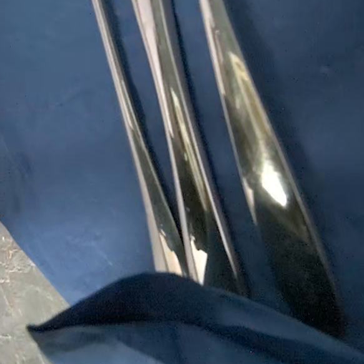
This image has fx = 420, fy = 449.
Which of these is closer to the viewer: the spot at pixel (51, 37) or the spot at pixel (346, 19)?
The spot at pixel (346, 19)

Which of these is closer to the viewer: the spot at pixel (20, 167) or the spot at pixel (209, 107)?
The spot at pixel (209, 107)

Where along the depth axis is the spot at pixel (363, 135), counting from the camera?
Approx. 88 millimetres

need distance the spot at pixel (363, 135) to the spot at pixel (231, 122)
Approx. 27 millimetres

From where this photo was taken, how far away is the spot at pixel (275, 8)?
Approx. 90 millimetres

